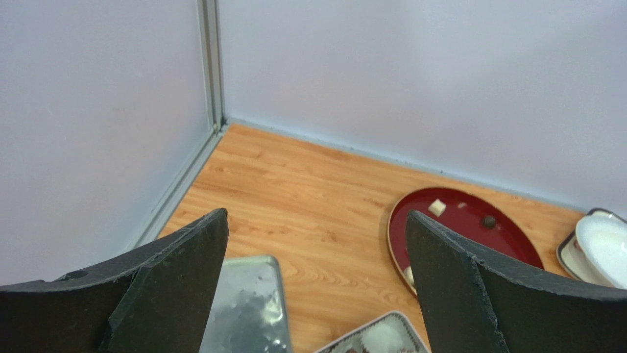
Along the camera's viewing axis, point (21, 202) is 13.4 inches out.
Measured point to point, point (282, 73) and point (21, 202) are 19.4 inches apart.
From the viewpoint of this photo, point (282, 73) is 26.9 inches away.
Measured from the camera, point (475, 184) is 29.9 inches away.
